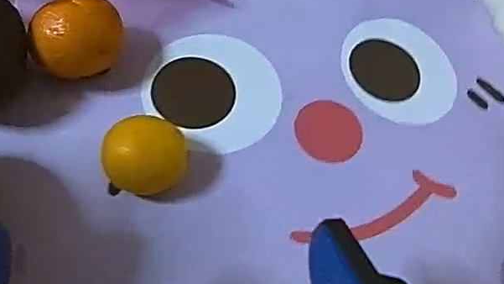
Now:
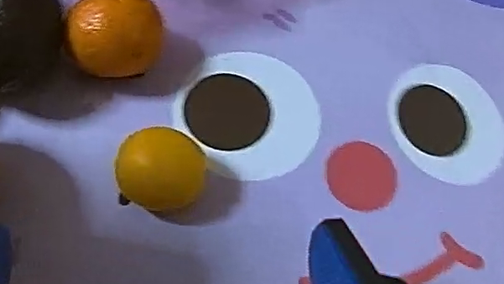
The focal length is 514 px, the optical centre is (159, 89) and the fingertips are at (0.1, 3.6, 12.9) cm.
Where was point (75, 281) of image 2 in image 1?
[81, 274]
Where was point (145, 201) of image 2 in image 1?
[134, 187]
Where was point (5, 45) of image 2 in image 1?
out of view
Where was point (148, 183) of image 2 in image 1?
[135, 170]
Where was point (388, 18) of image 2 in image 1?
out of view
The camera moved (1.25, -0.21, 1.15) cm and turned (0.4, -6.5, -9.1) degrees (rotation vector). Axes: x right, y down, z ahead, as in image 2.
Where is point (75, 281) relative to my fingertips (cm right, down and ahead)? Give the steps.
In image 1: (81, 274)
Lens distortion: large, but it mostly cancels out here
Without the rotation = (81, 274) rotated by (-0.4, 6.5, 9.1) degrees = (111, 266)
Shift in x = 111 - 75 = 36 px
Pixels from centre = 111 - 159 = -48 px
Depth = (focal length * move right - pixels from centre * move ahead) / shift = (514 * 1.25 - (-48) * 1.15) / 36 = (642.5 - (-55.2)) / 36 = 697.7 / 36 = 19.4 cm
Right of the camera ~ -3.4 cm
Down from the camera ~ 7.7 cm
Offset = (right, down, depth) - fingertips = (-3.4, 7.7, 19.4) - (0.1, 3.6, 12.9) = (-3.5, 4.1, 6.5) cm
Is that point where the fingertips would close? no
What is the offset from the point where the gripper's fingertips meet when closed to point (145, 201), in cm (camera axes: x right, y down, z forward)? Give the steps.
In image 1: (134, 187)
Lens distortion: small
Without the rotation = (134, 187) rotated by (-0.4, 6.5, 9.1) degrees = (177, 190)
Shift in x = 177 - 145 = 32 px
Pixels from centre = 177 - 159 = 18 px
Depth = (focal length * move right - pixels from centre * move ahead) / shift = (514 * 1.25 - 18 * 1.15) / 32 = (642.5 - 20.7) / 32 = 621.8 / 32 = 19.4 cm
Right of the camera = (x - centre x) * depth / focal length = (145 - 159) * 19.4 / 514 = -0.5 cm
Down from the camera = (y - centre y) * depth / focal length = (201 - 89) * 19.4 / 514 = 4.2 cm
Offset = (right, down, depth) - fingertips = (-0.5, 4.2, 19.4) - (0.1, 3.6, 12.9) = (-0.6, 0.6, 6.5) cm
Is that point where the fingertips would close? no
